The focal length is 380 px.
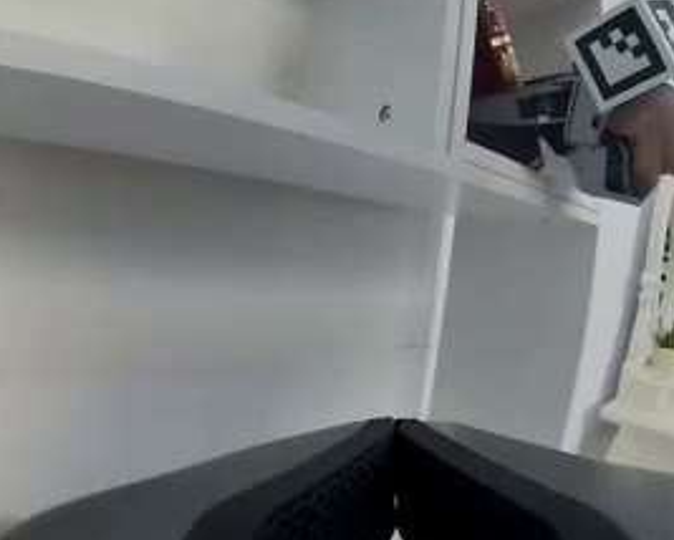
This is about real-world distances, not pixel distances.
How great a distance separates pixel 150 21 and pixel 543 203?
0.440 metres

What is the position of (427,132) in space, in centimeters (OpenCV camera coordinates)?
(6.1, -9.4, 24.5)

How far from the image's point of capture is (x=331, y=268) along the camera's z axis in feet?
1.718

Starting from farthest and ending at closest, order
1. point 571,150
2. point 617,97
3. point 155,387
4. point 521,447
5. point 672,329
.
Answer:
point 672,329 > point 155,387 > point 571,150 > point 617,97 > point 521,447

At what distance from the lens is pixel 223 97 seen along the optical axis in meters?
0.166

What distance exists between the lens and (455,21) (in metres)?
0.231

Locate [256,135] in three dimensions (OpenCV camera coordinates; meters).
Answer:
(-0.047, -0.076, 0.208)

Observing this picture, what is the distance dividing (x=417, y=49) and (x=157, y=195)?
0.303 m

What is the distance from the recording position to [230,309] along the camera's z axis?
1.513 feet

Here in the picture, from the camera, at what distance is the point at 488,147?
0.349 metres

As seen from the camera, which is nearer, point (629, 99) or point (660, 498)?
point (660, 498)

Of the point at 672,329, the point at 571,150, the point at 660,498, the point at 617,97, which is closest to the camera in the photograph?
the point at 660,498

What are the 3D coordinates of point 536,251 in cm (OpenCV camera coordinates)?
(26.9, -2.2, 47.1)

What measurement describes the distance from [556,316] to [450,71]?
0.358m

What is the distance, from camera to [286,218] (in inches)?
18.72

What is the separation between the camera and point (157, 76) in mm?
151

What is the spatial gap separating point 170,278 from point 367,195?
9.86 inches

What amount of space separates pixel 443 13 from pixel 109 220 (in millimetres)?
369

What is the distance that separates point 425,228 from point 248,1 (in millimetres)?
416

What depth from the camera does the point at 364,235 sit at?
1.781 ft

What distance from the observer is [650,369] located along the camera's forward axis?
3.534 feet

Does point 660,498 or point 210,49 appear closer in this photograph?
point 660,498

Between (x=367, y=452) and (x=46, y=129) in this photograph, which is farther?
(x=46, y=129)
